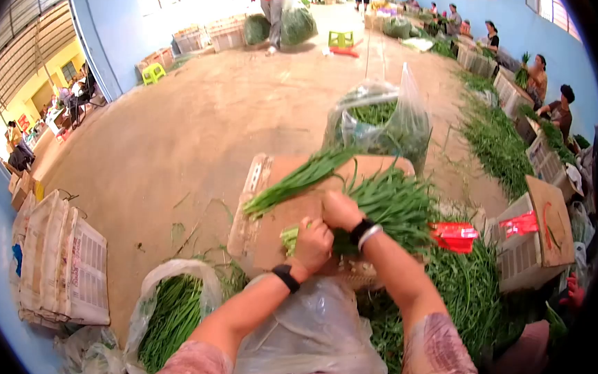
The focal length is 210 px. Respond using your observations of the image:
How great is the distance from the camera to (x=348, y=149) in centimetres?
70.4

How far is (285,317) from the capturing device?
384 mm

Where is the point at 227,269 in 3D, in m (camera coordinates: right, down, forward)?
(-0.308, 0.364, 0.843)

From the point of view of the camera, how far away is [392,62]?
1.99m

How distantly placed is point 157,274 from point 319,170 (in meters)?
0.61

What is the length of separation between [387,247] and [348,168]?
36.9 centimetres

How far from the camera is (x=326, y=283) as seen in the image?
0.45m

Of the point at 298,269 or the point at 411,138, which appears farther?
the point at 411,138

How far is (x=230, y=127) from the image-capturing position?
1422 millimetres

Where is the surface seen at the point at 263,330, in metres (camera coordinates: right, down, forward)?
(-0.069, 0.298, 0.362)

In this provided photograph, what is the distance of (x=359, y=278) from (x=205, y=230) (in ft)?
2.56

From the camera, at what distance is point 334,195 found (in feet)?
1.41

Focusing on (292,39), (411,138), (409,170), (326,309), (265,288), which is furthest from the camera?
(292,39)

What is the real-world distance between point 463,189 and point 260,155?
1164 millimetres

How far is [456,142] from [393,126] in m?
0.88

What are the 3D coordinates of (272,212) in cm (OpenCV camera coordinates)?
(-7.4, 7.5, 60.2)

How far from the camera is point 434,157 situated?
1130 millimetres

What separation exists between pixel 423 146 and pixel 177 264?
1.02 m

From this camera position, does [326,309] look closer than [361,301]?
Yes

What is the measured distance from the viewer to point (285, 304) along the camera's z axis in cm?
40.0

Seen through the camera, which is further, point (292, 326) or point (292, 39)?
point (292, 39)

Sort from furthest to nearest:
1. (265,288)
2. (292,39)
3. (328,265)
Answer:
(292,39)
(328,265)
(265,288)

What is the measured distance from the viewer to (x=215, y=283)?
629mm
